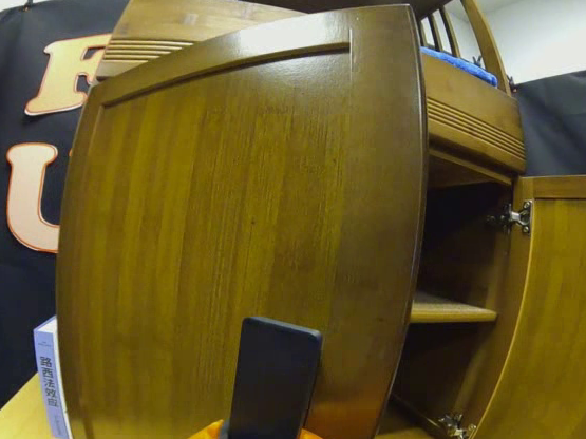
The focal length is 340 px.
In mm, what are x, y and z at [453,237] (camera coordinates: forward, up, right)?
(502, -26, 260)

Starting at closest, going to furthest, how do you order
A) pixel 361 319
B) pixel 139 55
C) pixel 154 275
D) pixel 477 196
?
pixel 361 319, pixel 154 275, pixel 139 55, pixel 477 196

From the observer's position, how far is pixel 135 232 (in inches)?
6.90

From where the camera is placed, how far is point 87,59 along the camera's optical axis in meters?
0.669

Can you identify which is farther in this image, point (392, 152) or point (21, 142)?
point (21, 142)

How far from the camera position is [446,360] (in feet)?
1.481

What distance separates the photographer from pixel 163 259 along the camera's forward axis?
16.6cm

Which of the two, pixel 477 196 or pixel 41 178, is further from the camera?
pixel 41 178

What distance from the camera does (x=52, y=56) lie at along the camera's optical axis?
0.630m

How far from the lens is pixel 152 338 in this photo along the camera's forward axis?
0.162 metres

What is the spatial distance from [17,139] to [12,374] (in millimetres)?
700

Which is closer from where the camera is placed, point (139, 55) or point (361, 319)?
point (361, 319)

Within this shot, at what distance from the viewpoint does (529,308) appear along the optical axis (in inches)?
13.15

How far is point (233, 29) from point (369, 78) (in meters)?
0.225

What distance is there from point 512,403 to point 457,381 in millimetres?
114

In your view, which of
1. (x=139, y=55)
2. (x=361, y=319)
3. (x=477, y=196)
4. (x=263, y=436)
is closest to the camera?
(x=263, y=436)

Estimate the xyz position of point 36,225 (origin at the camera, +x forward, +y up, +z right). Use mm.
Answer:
(611, 5, -579)

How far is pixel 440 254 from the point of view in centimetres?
52.6

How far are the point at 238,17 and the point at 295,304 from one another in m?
0.315

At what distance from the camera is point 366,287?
0.121 metres

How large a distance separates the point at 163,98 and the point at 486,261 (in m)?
0.450

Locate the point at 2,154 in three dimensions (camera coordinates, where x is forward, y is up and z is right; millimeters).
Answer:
(587, 214, -691)

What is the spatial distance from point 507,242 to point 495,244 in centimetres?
2.3
